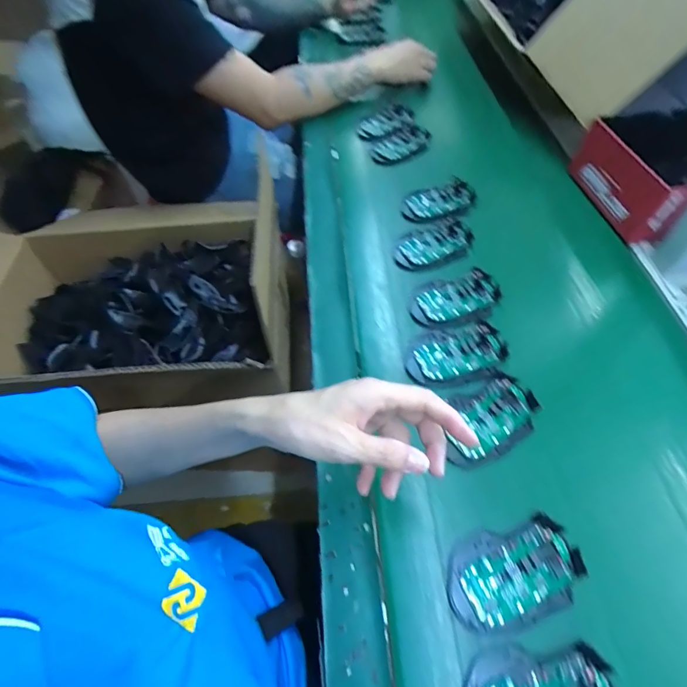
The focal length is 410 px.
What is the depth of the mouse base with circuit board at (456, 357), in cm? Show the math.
Edges: (404, 366), (506, 344)
Real size ≈ 11.9 cm
Size in the image = √((506 - 404)² + (366 - 344)²) = 104 px
Distance from the camera = focal length · real size / size in the image = 410 · 11.9 / 104 = 46.9 cm
